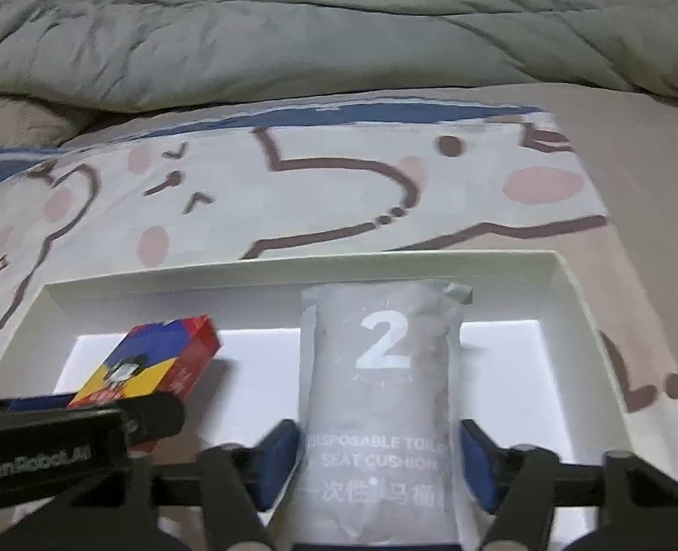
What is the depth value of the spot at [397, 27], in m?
0.500 metres
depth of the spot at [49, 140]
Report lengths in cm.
58.2 centimetres
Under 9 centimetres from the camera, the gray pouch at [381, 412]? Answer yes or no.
no
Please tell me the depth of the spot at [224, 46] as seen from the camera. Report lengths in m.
0.531 metres
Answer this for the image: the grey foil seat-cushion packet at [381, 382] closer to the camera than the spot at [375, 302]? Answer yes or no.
yes
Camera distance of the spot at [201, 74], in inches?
21.2 inches
